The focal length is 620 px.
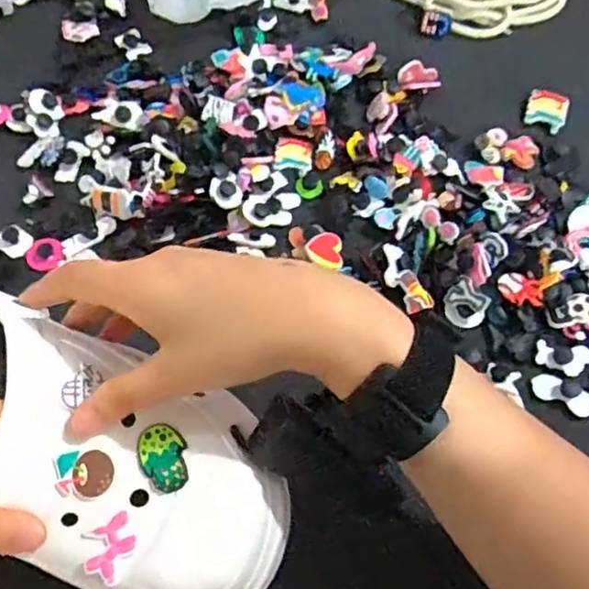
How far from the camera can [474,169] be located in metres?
0.450

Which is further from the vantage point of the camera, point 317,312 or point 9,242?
point 9,242

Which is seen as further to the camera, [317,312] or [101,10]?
[101,10]

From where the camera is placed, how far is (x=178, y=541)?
10.41 inches

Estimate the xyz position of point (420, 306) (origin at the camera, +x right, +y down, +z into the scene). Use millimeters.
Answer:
(79, 9, 395)

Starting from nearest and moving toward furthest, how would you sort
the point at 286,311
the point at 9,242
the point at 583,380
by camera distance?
the point at 286,311
the point at 583,380
the point at 9,242

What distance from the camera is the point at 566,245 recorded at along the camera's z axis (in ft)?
1.337

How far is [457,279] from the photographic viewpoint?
1.311 feet

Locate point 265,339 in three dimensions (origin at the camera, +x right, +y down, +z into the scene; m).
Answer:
(-0.012, 0.019, 0.249)

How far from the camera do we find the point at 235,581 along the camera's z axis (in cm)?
26.0

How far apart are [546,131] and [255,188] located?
0.220 m

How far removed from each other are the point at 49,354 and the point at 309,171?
0.240 meters

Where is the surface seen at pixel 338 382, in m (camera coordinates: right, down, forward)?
(0.017, 0.036, 0.249)

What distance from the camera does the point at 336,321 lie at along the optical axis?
9.69 inches

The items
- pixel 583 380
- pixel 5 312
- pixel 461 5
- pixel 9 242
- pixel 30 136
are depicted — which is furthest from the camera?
pixel 461 5

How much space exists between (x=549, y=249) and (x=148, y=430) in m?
0.274

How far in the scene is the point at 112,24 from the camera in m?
0.532

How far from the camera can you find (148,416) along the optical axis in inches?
11.50

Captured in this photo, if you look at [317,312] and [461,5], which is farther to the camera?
[461,5]

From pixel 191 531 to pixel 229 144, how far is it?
0.268 m

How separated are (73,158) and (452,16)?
0.323 m

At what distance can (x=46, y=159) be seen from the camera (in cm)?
45.8

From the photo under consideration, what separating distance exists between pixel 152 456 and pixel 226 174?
0.737 ft
